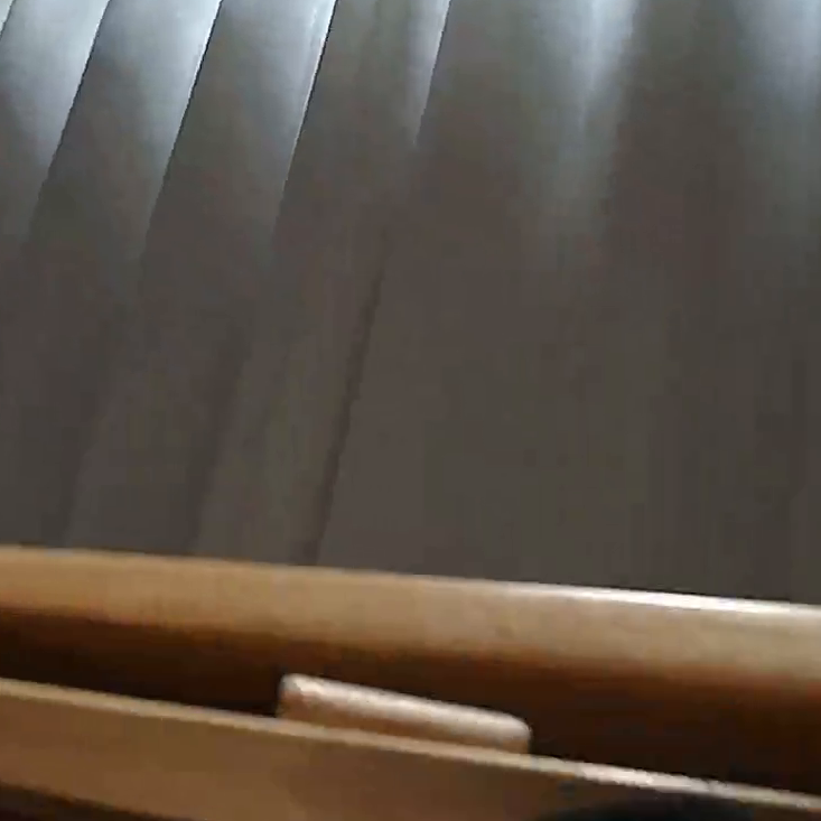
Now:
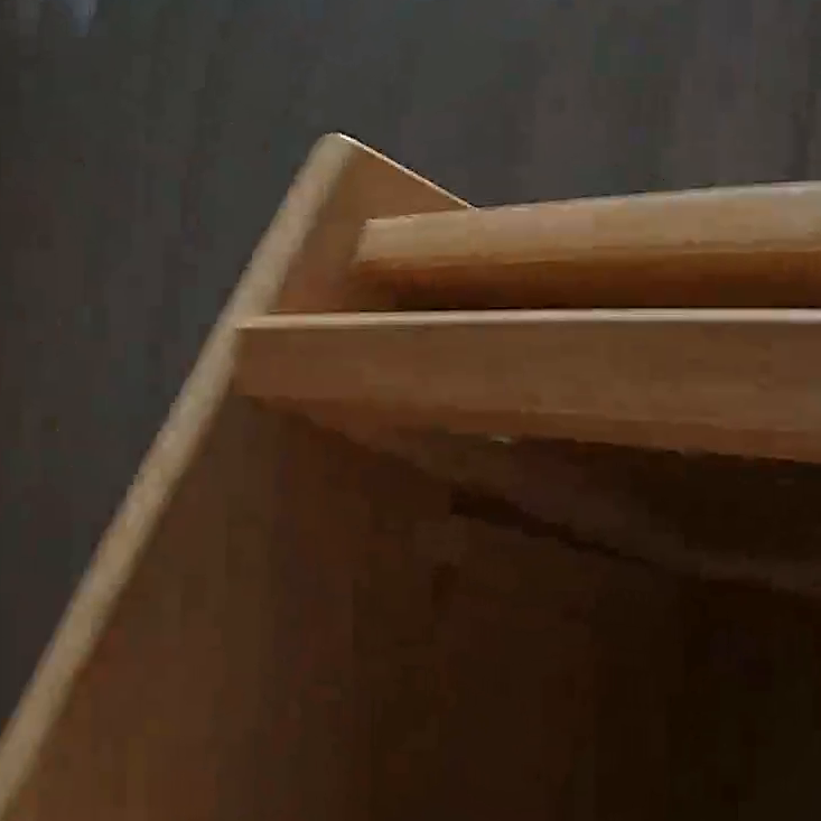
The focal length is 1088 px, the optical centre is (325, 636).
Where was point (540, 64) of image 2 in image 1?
[118, 326]
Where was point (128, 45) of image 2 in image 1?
out of view
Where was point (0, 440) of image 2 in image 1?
out of view
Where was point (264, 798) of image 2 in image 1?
out of view
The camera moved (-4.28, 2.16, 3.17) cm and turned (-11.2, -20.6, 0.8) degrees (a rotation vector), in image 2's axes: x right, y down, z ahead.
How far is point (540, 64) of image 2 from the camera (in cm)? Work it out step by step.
Match in image 1: (118, 326)
Lens distortion: too large to triangulate
Depth ≈ 125.2 cm
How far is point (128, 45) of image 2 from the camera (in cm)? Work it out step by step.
Match in image 1: out of view, so can't triangulate
Depth ≈ 195.8 cm
